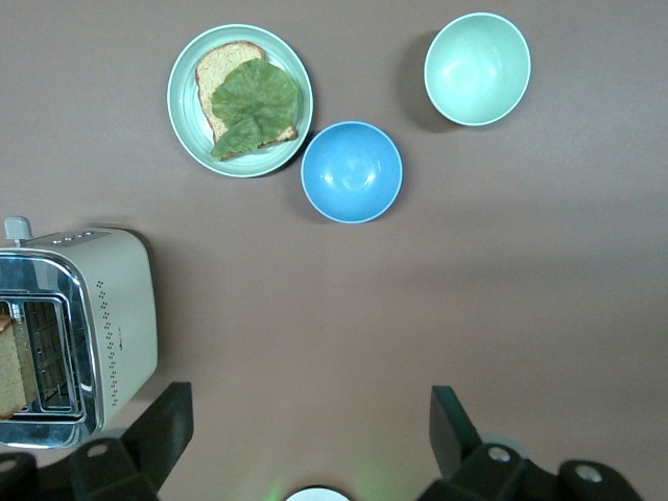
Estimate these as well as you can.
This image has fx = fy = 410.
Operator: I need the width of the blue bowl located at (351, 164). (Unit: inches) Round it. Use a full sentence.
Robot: The blue bowl located at (351, 164) is roughly 5 in across.
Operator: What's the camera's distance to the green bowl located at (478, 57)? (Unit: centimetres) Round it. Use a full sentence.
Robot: Looking through the camera, the green bowl located at (478, 57) is about 54 cm away.
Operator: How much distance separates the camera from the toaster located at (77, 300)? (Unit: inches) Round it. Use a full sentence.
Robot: In this image, the depth of the toaster located at (77, 300) is roughly 18 in.
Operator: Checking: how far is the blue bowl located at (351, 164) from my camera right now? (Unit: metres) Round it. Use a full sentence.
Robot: Relative to the camera, the blue bowl located at (351, 164) sits at a depth of 0.58 m.
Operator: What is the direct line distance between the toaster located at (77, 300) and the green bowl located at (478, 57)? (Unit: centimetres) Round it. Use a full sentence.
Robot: The segment joining the toaster located at (77, 300) and the green bowl located at (478, 57) has a length of 59 cm.
